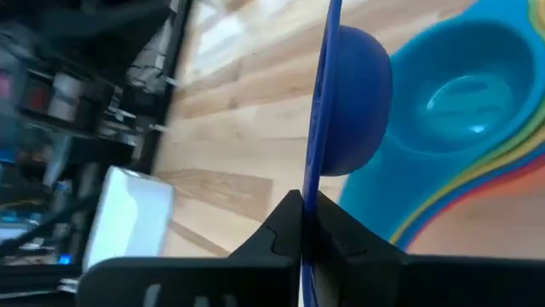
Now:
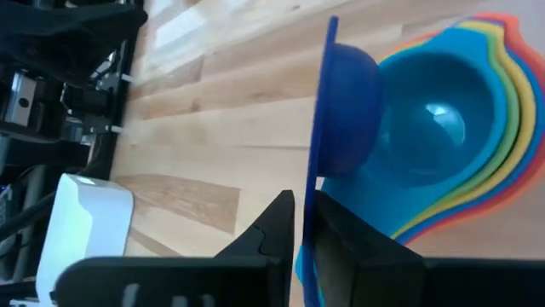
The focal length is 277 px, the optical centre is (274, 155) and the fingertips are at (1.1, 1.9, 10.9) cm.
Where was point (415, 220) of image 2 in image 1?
[439, 194]
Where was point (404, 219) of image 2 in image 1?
[426, 194]
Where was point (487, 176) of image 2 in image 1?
[525, 140]
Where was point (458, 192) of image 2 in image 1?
[492, 157]
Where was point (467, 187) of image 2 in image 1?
[502, 149]
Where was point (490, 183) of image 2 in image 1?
[530, 144]
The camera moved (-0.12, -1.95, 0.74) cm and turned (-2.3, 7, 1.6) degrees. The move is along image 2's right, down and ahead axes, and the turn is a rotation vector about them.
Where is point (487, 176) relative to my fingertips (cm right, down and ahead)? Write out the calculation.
Same point in image 1: (525, 140)
Lens distortion: small
Corrected for the turn = (525, 140) rotated by (2.3, -7, -1.6) degrees = (469, 125)
Disparity in y = 125 - 176 = -51 px
Pixels from centre = 125 - 155 = -30 px
Depth = (focal length * move down - pixels from centre * move ahead) / disparity = (277 * (-1.95) - (-30) * 0.74) / (-51) = (-540.15 - (-22.2)) / (-51) = -517.95 / (-51) = 10.2 cm
Right of the camera = (x - centre x) * depth / focal length = (487 - 274) * 10.2 / 277 = 7.8 cm
Down from the camera = (y - centre y) * depth / focal length = (176 - 155) * 10.2 / 277 = 0.8 cm
From the fingertips = (right, down, depth) - fingertips = (7.8, 0.8, 10.2) - (1.1, 1.9, 10.9) = (6.7, -1.1, -0.7) cm
Is that point where the fingertips would close? no
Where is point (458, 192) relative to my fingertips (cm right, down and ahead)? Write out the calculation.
Same point in image 1: (492, 157)
Lens distortion: small
Corrected for the turn = (492, 157) rotated by (2.3, -7, -1.6) degrees = (442, 141)
Disparity in y = 141 - 192 = -51 px
Pixels from centre = 141 - 155 = -14 px
Depth = (focal length * move down - pixels from centre * move ahead) / disparity = (277 * (-1.95) - (-14) * 0.74) / (-51) = (-540.15 - (-10.36)) / (-51) = -529.79 / (-51) = 10.4 cm
Right of the camera = (x - centre x) * depth / focal length = (458 - 274) * 10.4 / 277 = 6.9 cm
Down from the camera = (y - centre y) * depth / focal length = (192 - 155) * 10.4 / 277 = 1.4 cm
From the fingertips = (right, down, depth) - fingertips = (6.9, 1.4, 10.4) - (1.1, 1.9, 10.9) = (5.8, -0.5, -0.5) cm
Is that point where the fingertips would close? no
